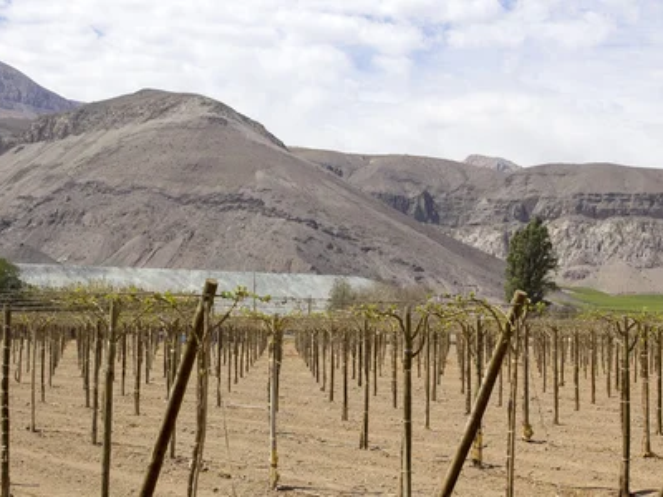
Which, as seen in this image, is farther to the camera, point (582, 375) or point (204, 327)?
point (582, 375)

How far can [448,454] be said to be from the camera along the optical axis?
17.2 m

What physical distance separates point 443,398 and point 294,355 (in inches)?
970

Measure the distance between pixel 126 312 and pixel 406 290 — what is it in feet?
181

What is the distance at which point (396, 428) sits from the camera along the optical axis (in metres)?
20.8

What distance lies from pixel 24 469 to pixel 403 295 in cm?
5812

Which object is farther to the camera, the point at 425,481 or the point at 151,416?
the point at 151,416

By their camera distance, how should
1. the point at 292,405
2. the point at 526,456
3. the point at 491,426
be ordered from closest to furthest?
the point at 526,456 < the point at 491,426 < the point at 292,405

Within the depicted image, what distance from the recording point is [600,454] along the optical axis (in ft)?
57.2

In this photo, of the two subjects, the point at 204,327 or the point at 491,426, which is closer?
the point at 204,327

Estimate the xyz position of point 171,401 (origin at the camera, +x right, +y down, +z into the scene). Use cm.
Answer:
(-119, 114, 735)

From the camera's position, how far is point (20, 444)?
57.3 feet

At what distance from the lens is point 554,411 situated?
2365 cm

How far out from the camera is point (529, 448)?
711 inches

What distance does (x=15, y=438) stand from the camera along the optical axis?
18.1 m

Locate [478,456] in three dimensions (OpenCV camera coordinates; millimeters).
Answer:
(2338, 3316, 15836)

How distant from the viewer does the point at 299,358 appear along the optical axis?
49.0m

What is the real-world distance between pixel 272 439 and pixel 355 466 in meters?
2.04

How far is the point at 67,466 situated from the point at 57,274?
63.4 m

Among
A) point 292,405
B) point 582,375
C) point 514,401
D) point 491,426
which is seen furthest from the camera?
point 582,375

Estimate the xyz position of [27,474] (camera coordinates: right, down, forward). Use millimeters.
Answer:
(-4538, 3377, 14782)

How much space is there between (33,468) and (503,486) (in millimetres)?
7120

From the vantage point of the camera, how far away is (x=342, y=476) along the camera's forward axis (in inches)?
599
